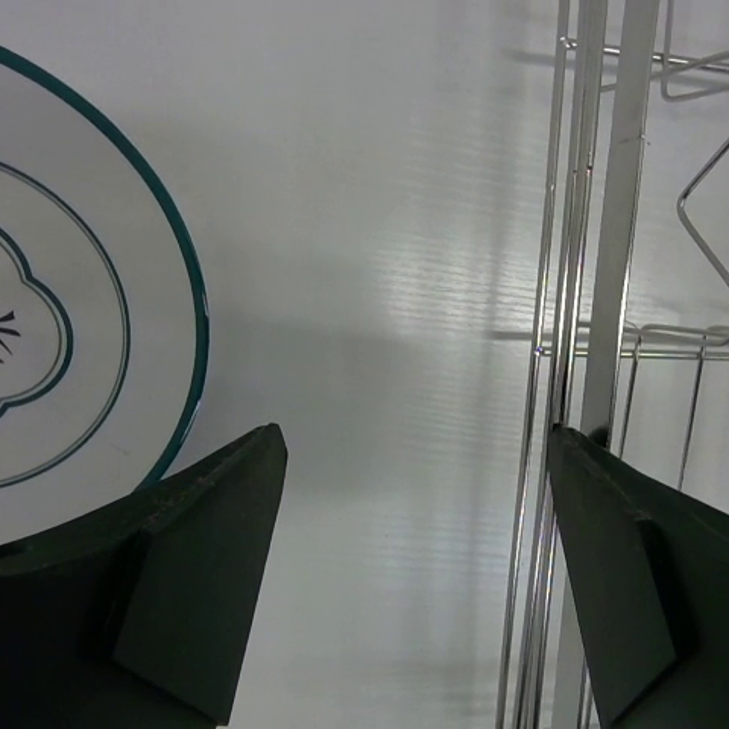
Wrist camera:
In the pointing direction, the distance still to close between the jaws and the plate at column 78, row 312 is 6.9 cm.
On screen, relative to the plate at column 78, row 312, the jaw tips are lower.
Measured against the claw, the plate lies left.
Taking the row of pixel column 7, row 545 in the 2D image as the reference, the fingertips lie above it.
